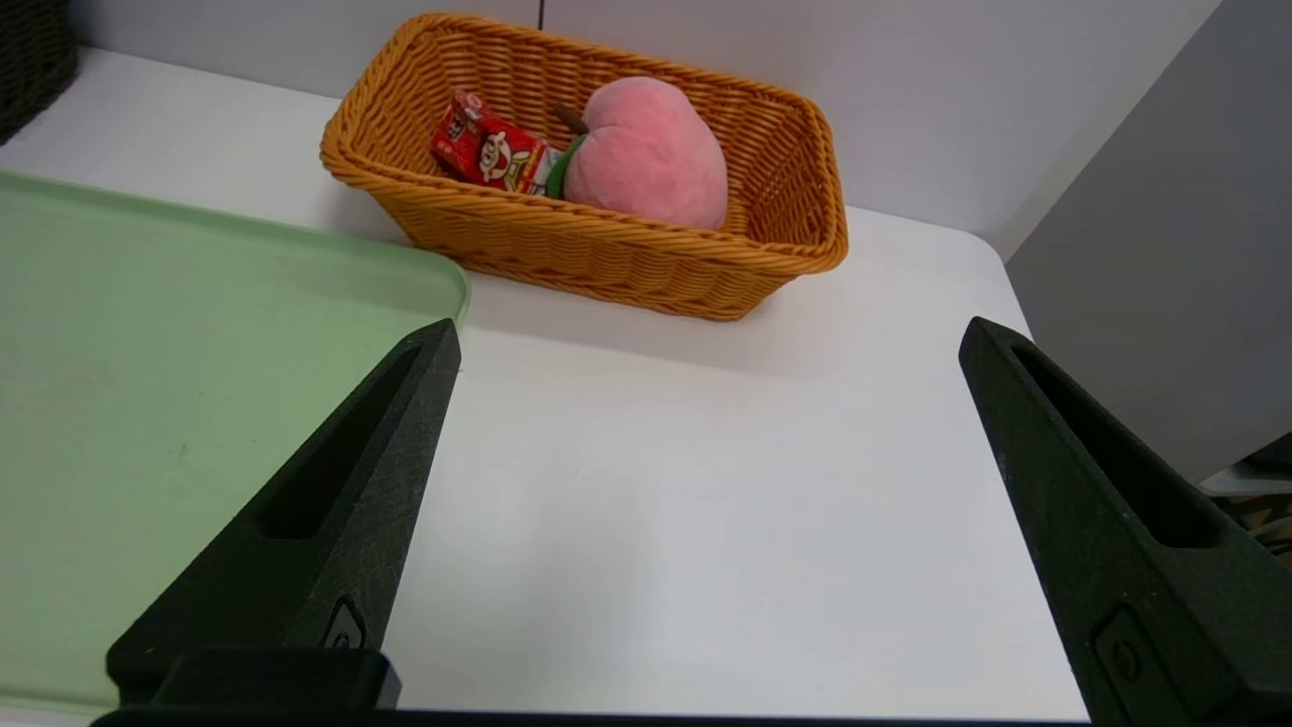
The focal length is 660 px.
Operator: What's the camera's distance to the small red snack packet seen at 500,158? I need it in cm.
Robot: 41.2
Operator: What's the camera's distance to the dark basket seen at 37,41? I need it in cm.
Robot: 42.1
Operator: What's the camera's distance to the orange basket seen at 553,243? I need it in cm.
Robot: 37.0
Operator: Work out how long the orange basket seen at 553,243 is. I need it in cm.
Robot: 29.0
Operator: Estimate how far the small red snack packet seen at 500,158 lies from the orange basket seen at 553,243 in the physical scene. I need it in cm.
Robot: 8.6
